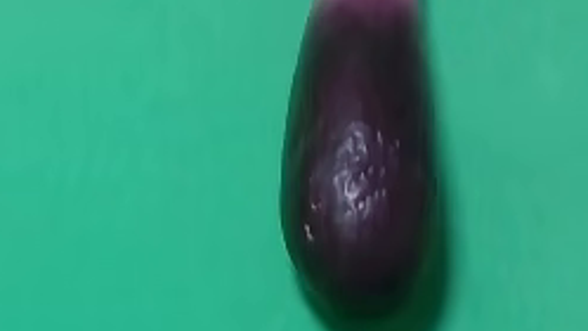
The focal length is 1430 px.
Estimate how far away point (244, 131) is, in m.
0.446
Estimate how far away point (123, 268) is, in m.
0.420
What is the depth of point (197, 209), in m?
0.431
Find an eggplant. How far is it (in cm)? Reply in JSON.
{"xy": [360, 173], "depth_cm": 38.9}
